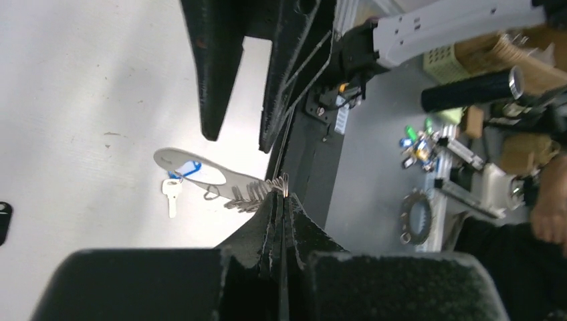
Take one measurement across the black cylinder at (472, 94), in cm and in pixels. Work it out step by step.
Real size ≈ 6.4 cm
Edges: (469, 78), (475, 103)
Apparent size = √((475 − 469)² + (103 − 78)²) = 26 px
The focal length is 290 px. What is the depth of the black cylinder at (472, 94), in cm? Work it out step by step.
Depth = focal length × real size ÷ apparent size = 290 × 6.4 ÷ 26 = 71.4 cm
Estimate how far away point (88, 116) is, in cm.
35.3
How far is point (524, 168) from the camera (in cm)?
307.3
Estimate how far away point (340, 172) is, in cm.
60.1
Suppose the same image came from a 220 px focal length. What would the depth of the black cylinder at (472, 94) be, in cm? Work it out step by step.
Depth = focal length × real size ÷ apparent size = 220 × 6.4 ÷ 26 = 54.2 cm
